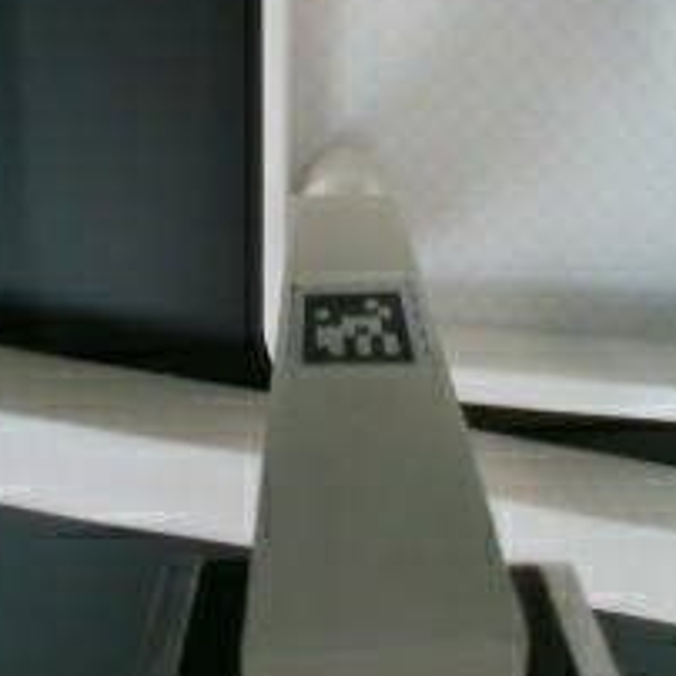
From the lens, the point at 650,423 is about 21 centimetres away.
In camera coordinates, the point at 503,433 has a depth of 21 centimetres.
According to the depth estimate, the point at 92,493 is 18 centimetres from the camera.
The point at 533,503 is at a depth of 18 centimetres.
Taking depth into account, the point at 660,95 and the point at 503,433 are 9 centimetres apart.
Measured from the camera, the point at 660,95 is 18 centimetres away.
